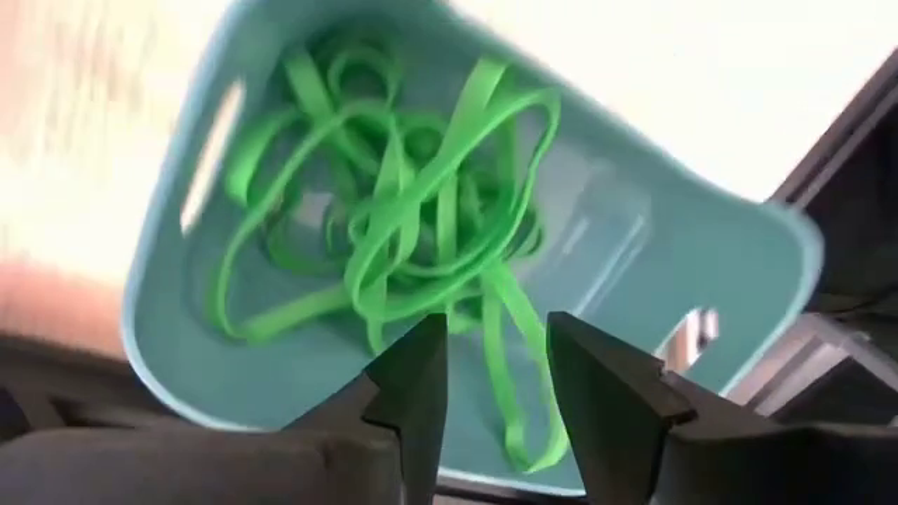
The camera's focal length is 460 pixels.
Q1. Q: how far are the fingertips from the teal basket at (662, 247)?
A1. 3.5 inches

